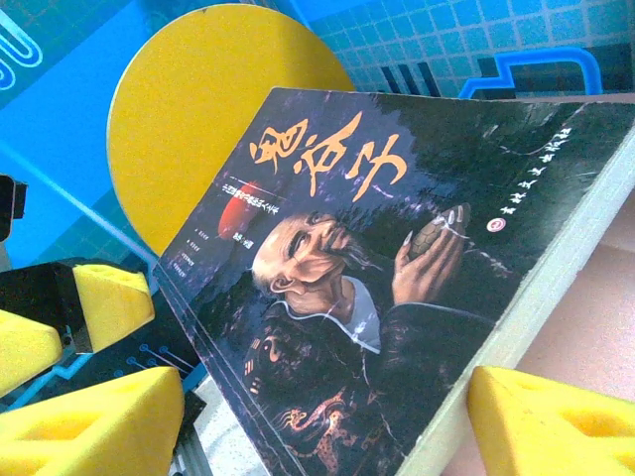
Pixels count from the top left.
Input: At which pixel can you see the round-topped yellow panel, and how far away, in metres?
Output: column 199, row 109, 0.254 m
